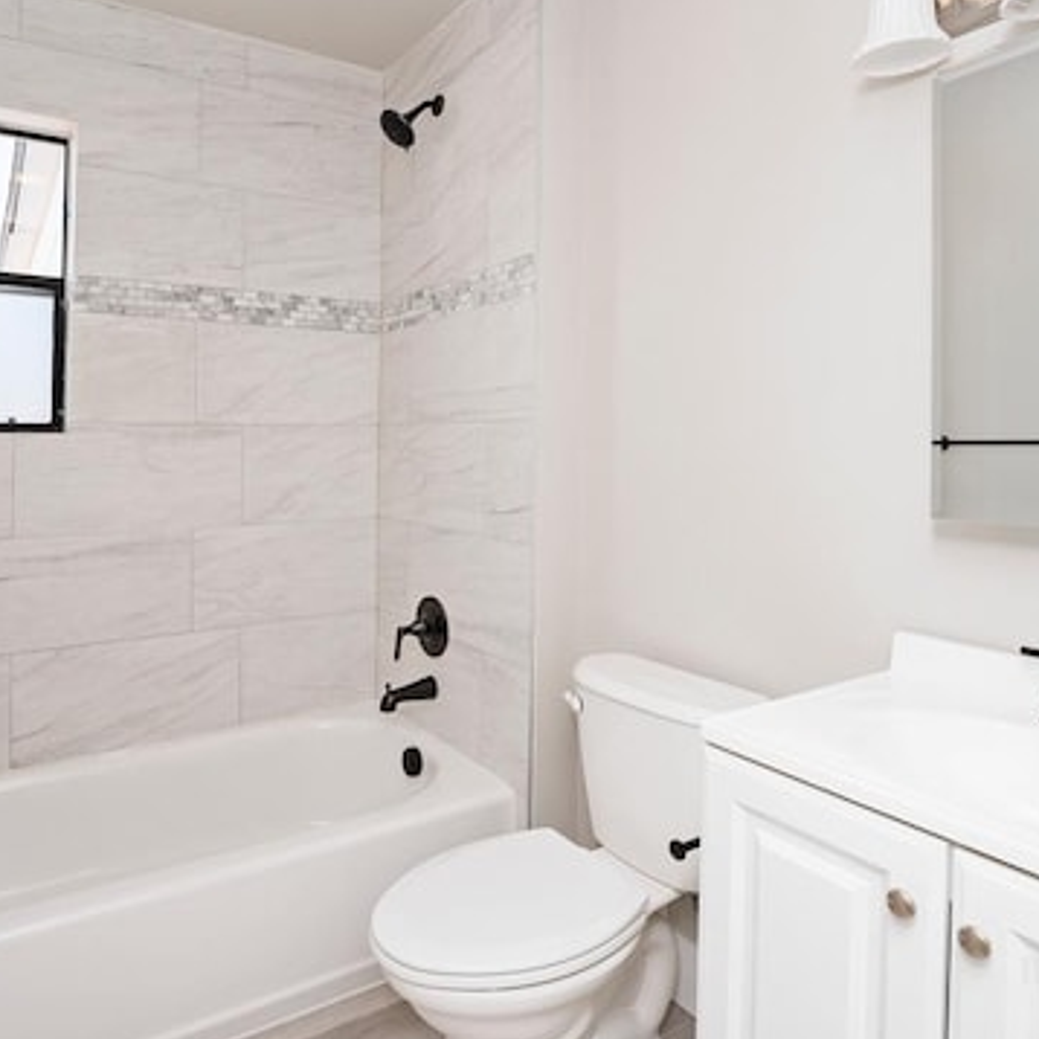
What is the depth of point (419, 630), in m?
2.365
